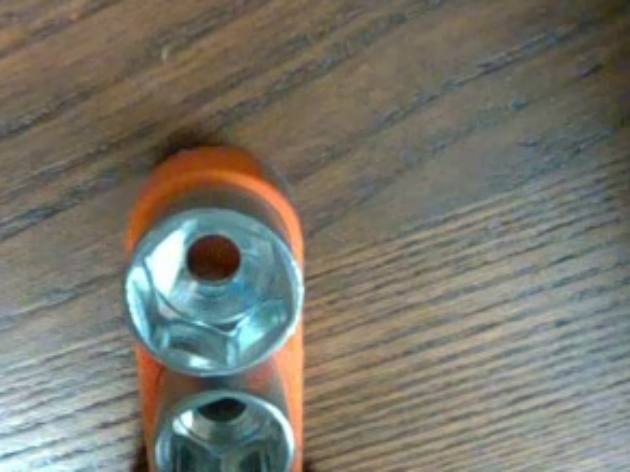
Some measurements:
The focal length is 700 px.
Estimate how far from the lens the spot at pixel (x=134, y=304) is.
6.9 cm
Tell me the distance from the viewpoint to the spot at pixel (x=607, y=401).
9.3 cm
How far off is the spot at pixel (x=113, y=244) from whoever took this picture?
7.9 cm
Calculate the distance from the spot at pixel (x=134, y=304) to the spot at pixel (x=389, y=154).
3.2 cm
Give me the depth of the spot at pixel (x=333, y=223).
8.1 cm
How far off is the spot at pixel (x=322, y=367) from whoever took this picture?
8.7 cm
